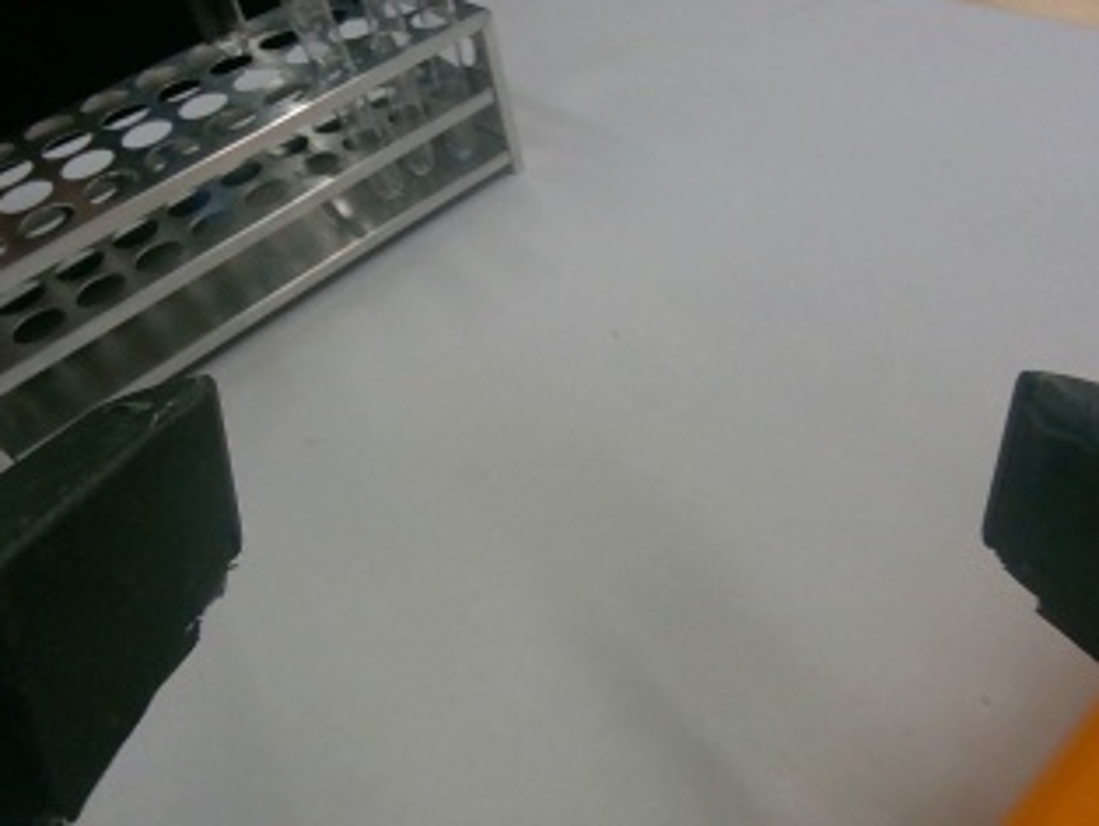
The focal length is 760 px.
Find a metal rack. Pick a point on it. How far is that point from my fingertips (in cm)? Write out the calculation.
Where the fingertips would meet: pixel (615, 450), depth ≈ 11.2 cm
Metal rack: pixel (271, 204), depth ≈ 28.7 cm
Ahead = object depth − fingertip depth = 28.7 − 11.2 = 17.5 cm
Right of the fingertips ≈ -11.6 cm
Down from the fingertips ≈ -8.2 cm
Total distance = √(ahead² + right² + down²) = √(17.5² + (-11.6)² + (-8.2)²) = 22.5 cm
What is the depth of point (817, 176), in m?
0.32
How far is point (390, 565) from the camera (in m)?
0.23
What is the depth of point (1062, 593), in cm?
7.8
